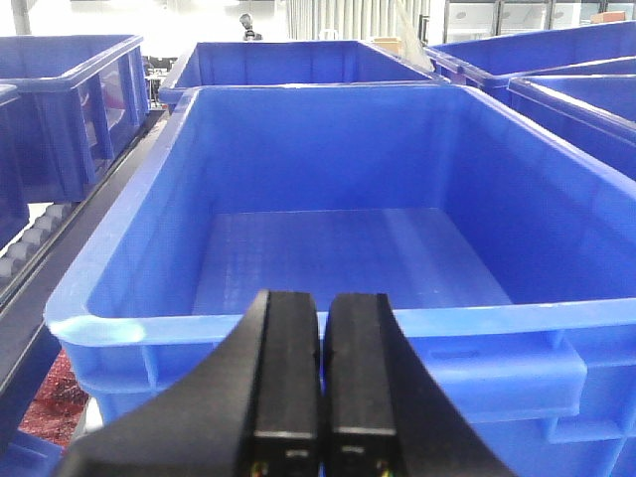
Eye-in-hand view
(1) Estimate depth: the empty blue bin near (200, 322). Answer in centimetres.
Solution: 17.4
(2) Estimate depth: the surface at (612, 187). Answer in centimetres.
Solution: 29.8
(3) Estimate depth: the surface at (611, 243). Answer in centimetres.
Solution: 30.0
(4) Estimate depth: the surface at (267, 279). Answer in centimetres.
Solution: 49.4
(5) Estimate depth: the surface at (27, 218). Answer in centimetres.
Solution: 61.2
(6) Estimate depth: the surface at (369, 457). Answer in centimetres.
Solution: 7.4
